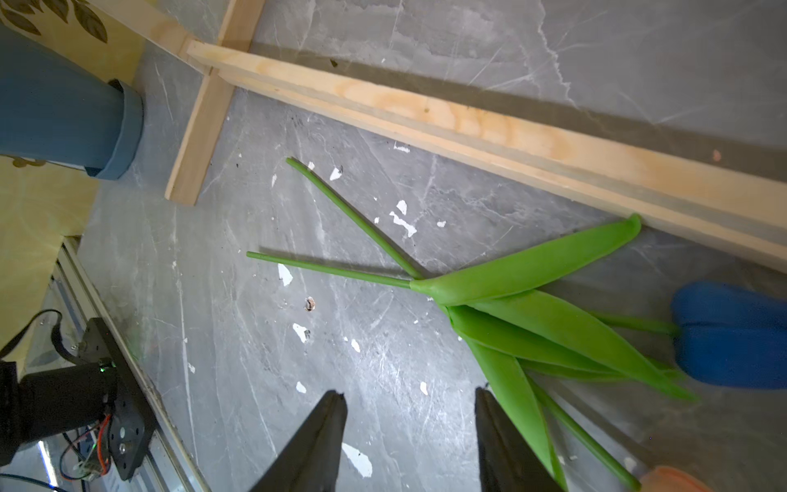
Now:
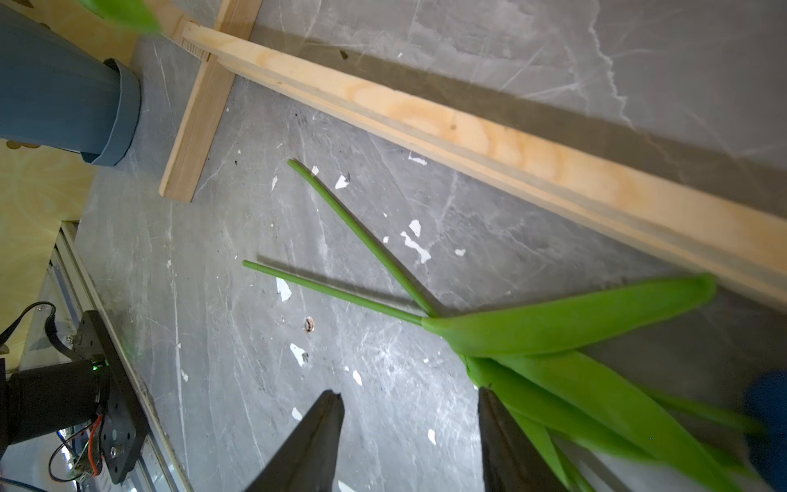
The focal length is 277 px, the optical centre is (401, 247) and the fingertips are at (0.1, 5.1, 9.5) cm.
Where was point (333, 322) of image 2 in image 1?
[332, 298]
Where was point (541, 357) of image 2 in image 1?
[509, 298]
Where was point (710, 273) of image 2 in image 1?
[635, 213]
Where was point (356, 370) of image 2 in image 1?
[354, 339]
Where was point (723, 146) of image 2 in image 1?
[645, 116]
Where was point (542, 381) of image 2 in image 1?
[511, 317]
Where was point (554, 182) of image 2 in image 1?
[506, 145]
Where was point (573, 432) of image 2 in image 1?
[540, 359]
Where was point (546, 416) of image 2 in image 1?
[516, 349]
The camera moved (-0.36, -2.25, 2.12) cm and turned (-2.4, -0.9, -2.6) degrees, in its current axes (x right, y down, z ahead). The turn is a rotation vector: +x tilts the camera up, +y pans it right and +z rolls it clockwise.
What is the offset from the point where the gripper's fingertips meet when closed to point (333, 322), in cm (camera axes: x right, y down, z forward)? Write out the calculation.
Match in image 1: (332, 298)
Lens distortion: small
Without the rotation = (332, 298) rotated by (2.4, 0.9, 2.6) degrees = (335, 283)
Parallax in y = 283 - 322 = -39 px
Pixels from centre = 283 - 247 = 36 px
Depth = (focal length * move down - pixels from centre * move ahead) / parallax = (277 * (-2.25) - 36 * 2.12) / (-39) = (-623.25 - 76.32) / (-39) = -699.57 / (-39) = 17.9 cm
Right of the camera: about -4.4 cm
Down from the camera: about 4.5 cm
From the fingertips = (right, down, depth) - fingertips = (-4.4, 4.5, 17.9) - (0.1, 5.1, 9.5) = (-4.5, -0.6, 8.4) cm
Would the fingertips close on that exact spot? no
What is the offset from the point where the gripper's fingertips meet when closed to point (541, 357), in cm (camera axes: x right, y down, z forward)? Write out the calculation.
Match in image 1: (509, 298)
Lens distortion: small
Without the rotation = (509, 298) rotated by (2.4, 0.9, 2.6) degrees = (511, 291)
Parallax in y = 291 - 357 = -66 px
Pixels from centre = 291 - 247 = 44 px
Depth = (focal length * move down - pixels from centre * move ahead) / parallax = (277 * (-2.25) - 44 * 2.12) / (-66) = (-623.25 - 93.28) / (-66) = -716.53 / (-66) = 10.9 cm
Right of the camera: about 5.5 cm
Down from the camera: about 4.0 cm
From the fingertips = (right, down, depth) - fingertips = (5.5, 4.0, 10.9) - (0.1, 5.1, 9.5) = (5.4, -1.1, 1.4) cm
Would the fingertips close on that exact spot? no
